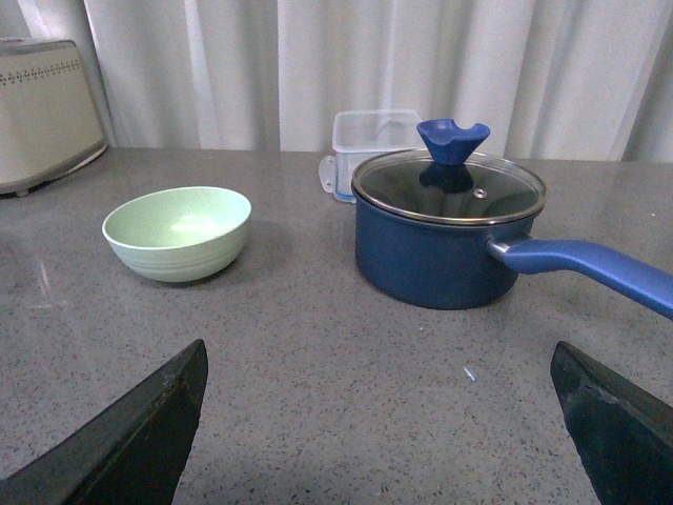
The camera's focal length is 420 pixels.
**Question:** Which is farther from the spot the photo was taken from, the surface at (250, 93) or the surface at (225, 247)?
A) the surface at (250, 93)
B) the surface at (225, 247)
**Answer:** A

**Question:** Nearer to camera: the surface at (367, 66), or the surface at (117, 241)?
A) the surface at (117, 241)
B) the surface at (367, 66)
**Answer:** A

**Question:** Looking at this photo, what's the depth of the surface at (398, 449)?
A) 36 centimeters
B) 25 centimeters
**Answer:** B

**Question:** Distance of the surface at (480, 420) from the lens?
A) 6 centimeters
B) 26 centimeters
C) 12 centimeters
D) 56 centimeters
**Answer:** B

